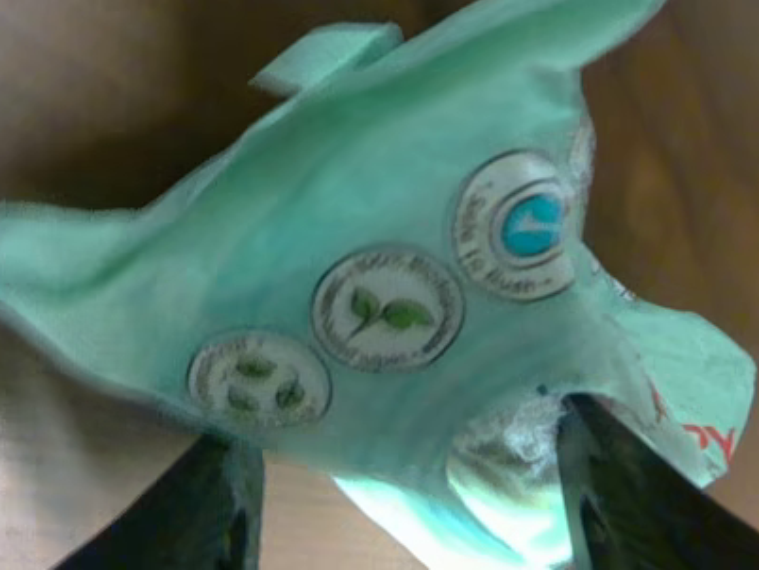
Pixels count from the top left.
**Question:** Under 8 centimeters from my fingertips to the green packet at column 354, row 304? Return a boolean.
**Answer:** true

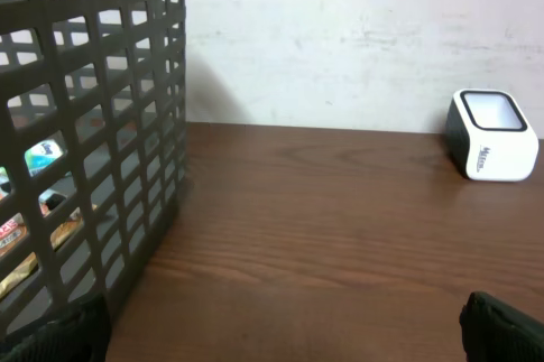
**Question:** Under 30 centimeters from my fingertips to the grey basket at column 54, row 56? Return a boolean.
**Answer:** true

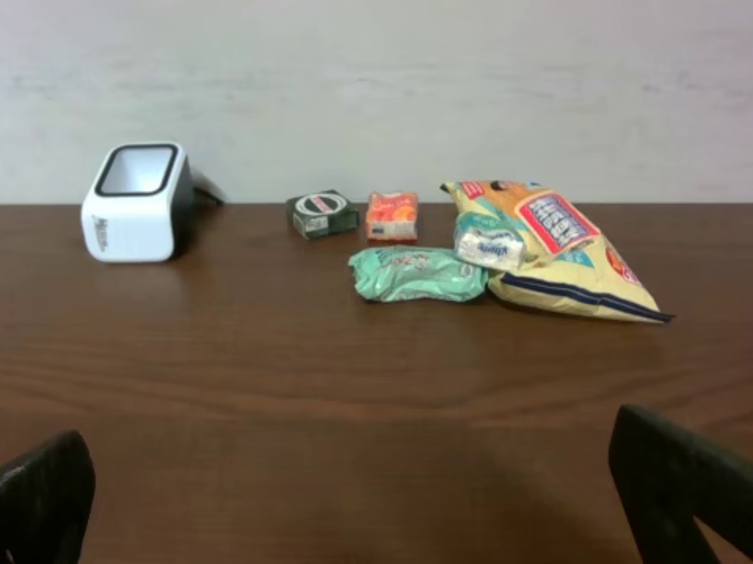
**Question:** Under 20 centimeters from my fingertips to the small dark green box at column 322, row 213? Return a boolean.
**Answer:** false

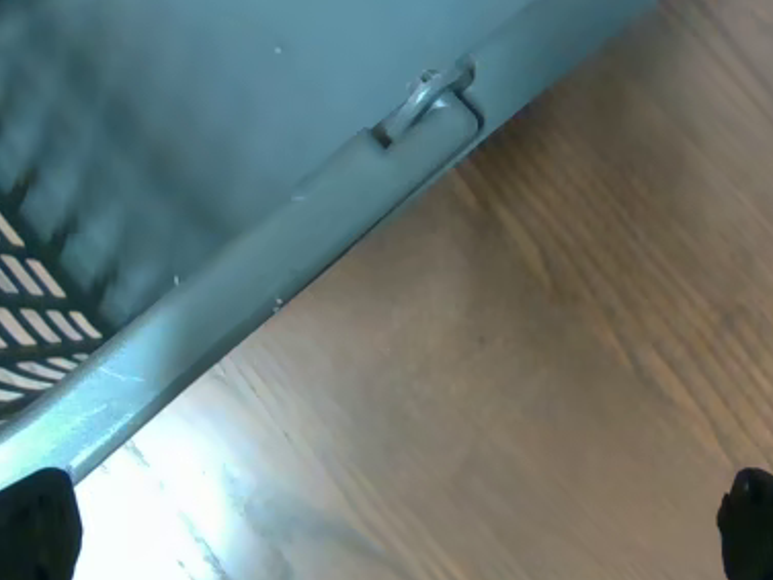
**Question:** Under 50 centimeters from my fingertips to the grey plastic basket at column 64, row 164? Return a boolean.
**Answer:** true

